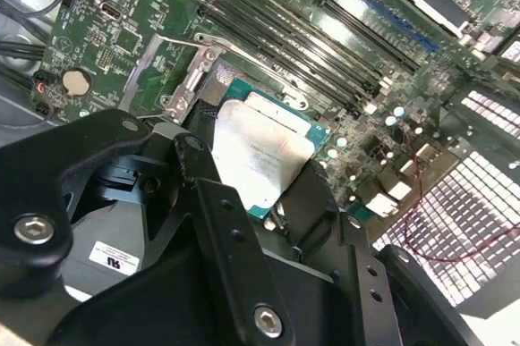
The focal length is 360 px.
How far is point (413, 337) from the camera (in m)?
0.10
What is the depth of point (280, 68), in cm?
27.1
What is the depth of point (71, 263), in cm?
19.9
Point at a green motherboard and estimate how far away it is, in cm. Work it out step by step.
Position in the image: (318, 29)
Edge pixels: (59, 78), (501, 78)
Size in pixels = 501 − 59 = 442 px
Physical size ≈ 30.1 cm
Depth = focal length × physical size ÷ size in pixels = 360 × 30.1 ÷ 442 = 24.5 cm
